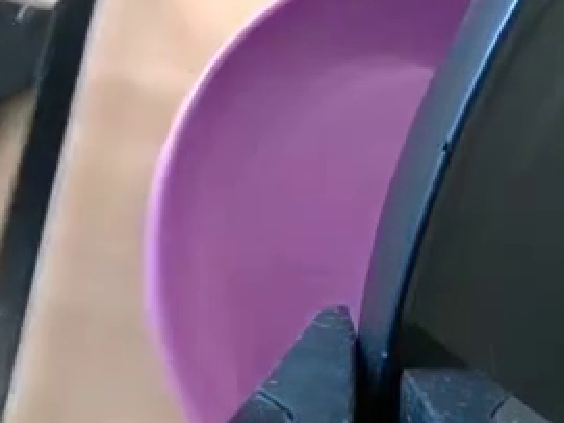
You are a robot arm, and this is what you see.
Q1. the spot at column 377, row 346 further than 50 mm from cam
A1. yep

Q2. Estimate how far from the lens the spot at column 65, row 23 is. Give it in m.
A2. 0.209 m

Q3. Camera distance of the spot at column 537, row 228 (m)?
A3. 0.121 m

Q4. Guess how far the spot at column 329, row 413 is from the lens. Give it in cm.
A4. 7.0 cm

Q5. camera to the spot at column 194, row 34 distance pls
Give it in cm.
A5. 24.0 cm

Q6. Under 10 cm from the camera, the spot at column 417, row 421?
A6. yep

